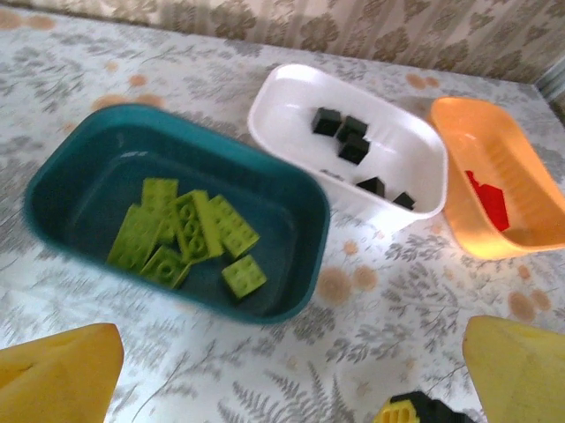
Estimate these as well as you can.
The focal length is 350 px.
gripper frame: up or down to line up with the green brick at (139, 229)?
You'd move down.

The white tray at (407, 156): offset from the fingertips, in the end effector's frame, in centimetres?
Shift 16.9 cm right, 6.9 cm down and 40.3 cm forward.

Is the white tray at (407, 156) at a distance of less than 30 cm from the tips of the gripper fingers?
no

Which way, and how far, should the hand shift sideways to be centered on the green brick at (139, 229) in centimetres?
I'd say 13.2 cm left.

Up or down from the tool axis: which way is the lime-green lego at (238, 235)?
Shift down.

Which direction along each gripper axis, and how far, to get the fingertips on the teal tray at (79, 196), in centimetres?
In the end effector's own frame, reaching the teal tray at (79, 196) takes a move of 19.9 cm left, 5.7 cm down and 23.0 cm forward.

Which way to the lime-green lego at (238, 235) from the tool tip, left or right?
Easy: left.

